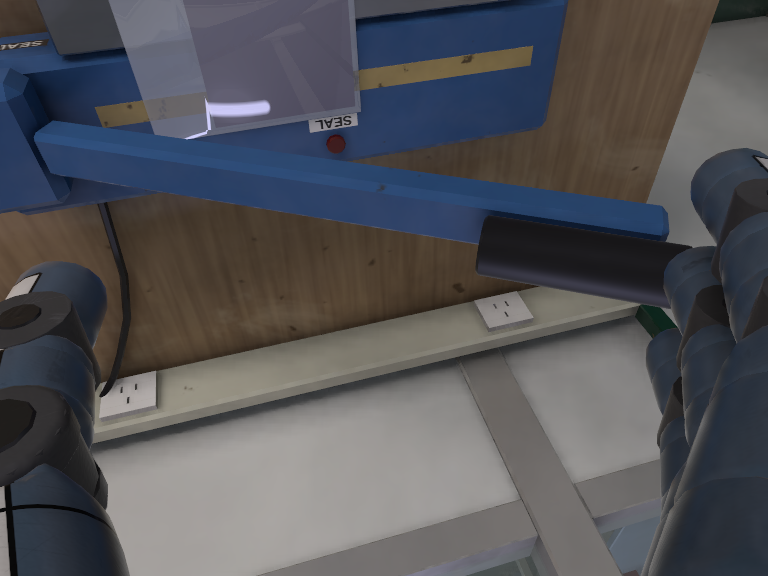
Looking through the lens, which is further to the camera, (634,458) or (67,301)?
(634,458)

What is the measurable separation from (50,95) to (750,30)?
1744mm

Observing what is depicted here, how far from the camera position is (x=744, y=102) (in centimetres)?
123.3

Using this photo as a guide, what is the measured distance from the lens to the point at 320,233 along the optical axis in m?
0.611

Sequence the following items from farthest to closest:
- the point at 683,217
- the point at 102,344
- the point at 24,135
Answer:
the point at 683,217 > the point at 102,344 > the point at 24,135

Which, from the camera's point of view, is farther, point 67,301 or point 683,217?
point 683,217

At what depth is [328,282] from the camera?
0.663 meters

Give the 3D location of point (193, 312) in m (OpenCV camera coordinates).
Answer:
(-0.214, 0.027, 0.638)

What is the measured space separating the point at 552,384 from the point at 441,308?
0.553 feet

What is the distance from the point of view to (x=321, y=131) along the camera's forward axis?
46.5 centimetres

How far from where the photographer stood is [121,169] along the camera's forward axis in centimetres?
35.9

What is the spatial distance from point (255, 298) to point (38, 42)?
326mm

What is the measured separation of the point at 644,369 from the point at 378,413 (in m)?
0.345

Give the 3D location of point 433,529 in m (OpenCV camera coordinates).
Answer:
(0.051, 0.247, 0.583)

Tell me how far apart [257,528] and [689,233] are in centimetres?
78.3

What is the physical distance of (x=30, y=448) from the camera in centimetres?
8.2

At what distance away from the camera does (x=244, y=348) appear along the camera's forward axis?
699 millimetres

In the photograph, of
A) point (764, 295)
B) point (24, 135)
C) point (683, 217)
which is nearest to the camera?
point (764, 295)

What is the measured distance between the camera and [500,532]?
22.79 inches

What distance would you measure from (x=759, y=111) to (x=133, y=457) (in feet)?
4.395

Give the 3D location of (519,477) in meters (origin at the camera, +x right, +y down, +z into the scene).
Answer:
(0.147, 0.206, 0.619)

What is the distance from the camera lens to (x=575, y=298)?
74.9cm

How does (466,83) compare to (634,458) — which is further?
(634,458)
